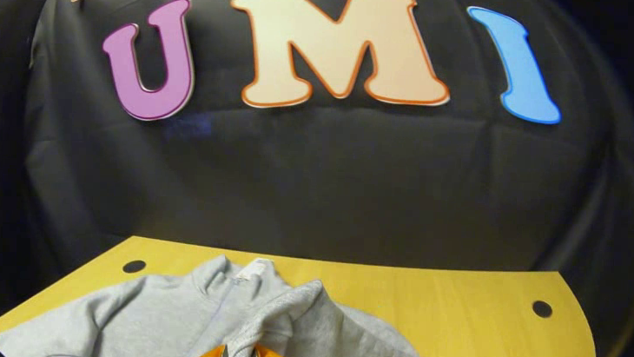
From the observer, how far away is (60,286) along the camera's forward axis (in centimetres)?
37.2

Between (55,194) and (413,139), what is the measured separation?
106.6 centimetres

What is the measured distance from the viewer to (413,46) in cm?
43.4

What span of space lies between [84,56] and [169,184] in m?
0.50

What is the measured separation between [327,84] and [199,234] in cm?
46.6

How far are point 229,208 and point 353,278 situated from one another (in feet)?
0.99

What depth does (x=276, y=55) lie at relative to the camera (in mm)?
470

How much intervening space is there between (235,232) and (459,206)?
47.7 cm

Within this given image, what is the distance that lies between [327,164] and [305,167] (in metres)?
0.04

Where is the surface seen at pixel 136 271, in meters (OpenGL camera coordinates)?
(-0.384, -0.222, -0.478)

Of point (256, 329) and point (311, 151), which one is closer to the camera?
point (256, 329)

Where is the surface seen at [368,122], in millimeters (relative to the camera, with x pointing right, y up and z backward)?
(95, 114, -483)

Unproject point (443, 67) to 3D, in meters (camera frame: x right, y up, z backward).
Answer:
(0.245, 0.236, -0.436)

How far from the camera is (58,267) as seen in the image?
0.66 m

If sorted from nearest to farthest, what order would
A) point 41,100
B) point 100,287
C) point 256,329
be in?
point 256,329 < point 100,287 < point 41,100

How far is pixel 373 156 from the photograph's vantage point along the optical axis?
0.50 metres

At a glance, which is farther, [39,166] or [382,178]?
[39,166]

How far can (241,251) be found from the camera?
0.60 metres

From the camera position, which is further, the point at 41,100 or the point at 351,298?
the point at 41,100

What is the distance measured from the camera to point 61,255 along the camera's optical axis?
26.02 inches

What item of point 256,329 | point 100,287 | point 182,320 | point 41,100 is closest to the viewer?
point 256,329

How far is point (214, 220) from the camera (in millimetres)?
582

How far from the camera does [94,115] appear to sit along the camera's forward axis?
1.778ft
